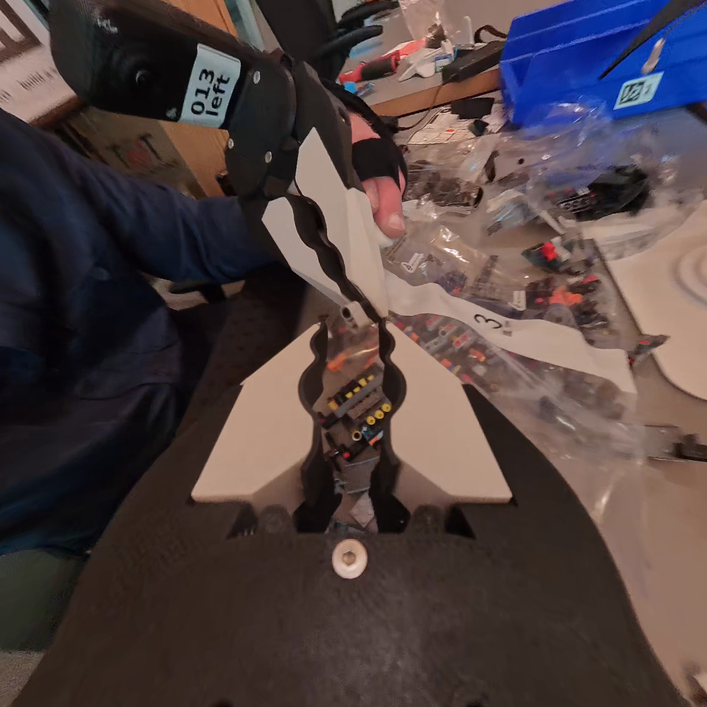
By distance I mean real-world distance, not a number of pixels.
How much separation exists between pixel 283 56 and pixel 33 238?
0.975 ft

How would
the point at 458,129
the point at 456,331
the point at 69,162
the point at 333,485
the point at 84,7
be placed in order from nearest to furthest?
the point at 84,7 → the point at 333,485 → the point at 456,331 → the point at 69,162 → the point at 458,129

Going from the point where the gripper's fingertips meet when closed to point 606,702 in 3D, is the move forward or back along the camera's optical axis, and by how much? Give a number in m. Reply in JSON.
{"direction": "back", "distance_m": 0.116}

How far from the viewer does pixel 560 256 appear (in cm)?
28.9

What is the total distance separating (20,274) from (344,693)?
393 mm

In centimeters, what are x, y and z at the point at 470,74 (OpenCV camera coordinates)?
(22.7, -54.2, 57.7)

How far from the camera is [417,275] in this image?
0.290 metres

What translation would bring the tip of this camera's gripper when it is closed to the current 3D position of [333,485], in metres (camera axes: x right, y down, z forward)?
(-0.017, 0.121, 0.086)

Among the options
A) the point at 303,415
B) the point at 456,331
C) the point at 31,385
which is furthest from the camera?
the point at 31,385

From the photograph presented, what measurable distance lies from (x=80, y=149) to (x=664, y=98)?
3283mm

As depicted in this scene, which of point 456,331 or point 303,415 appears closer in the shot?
point 303,415

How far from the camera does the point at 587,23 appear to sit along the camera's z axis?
480 millimetres

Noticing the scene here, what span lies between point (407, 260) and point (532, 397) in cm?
17.2

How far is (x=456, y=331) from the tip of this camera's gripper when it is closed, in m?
0.139

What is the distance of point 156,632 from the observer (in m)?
0.041

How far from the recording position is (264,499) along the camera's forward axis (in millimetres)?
63

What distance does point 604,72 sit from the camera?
361 mm

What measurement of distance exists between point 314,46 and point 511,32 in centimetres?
101.1

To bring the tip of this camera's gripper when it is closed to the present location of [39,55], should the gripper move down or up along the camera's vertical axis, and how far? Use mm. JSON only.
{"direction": "up", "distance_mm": 538}

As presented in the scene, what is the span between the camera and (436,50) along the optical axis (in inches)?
25.81

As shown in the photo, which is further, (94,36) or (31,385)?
(31,385)

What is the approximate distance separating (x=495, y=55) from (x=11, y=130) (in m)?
0.751

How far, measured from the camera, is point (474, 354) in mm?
249

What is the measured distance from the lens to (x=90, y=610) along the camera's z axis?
0.047 metres

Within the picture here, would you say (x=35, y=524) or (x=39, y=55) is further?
(x=39, y=55)

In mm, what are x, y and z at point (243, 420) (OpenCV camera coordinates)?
(-30, 18, 80)

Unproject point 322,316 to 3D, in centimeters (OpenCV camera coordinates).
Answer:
(-3.7, -4.4, 35.2)
